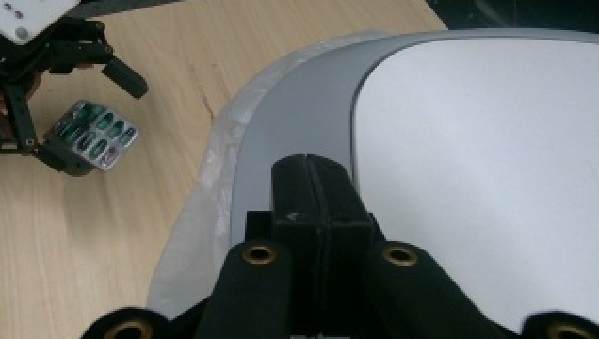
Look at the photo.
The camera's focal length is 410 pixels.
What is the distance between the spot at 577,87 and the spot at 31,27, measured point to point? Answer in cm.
The distance is about 28.7 centimeters.
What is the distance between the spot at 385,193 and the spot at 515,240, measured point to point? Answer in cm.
The distance is about 3.7 centimeters.
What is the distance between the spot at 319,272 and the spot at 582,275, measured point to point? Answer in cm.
The distance is about 8.3 centimeters.
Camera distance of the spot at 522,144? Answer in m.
About 0.136 meters from the camera.
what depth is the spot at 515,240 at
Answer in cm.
It's about 12.0 centimeters away.
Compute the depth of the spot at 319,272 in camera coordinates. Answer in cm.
Its depth is about 7.6 centimeters.
